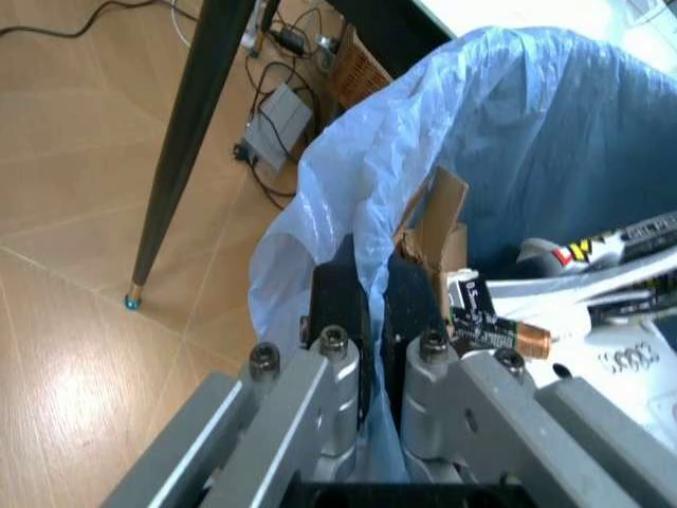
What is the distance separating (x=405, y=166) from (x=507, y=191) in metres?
0.091

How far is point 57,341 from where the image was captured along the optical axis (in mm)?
674

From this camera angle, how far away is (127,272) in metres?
0.773

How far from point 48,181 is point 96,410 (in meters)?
0.396

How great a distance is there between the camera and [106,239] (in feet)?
2.533

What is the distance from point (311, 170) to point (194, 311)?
2.507 feet

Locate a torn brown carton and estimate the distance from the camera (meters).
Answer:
[434, 227], 0.165 meters

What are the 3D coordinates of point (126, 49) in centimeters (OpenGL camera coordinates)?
(-57.8, 42.8, -93.9)

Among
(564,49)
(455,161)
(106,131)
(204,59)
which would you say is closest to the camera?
(564,49)

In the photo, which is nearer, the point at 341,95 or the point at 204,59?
the point at 204,59

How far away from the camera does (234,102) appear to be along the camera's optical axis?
105.7cm

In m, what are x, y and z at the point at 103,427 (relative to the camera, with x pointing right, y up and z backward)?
(-0.456, -0.250, -0.668)

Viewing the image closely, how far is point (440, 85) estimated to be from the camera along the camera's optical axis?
0.401 ft

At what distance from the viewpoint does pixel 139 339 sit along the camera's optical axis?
0.743 m

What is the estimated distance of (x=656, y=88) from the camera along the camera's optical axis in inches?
5.64

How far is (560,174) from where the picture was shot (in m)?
0.171

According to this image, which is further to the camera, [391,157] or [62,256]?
[62,256]

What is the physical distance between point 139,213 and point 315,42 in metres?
0.809
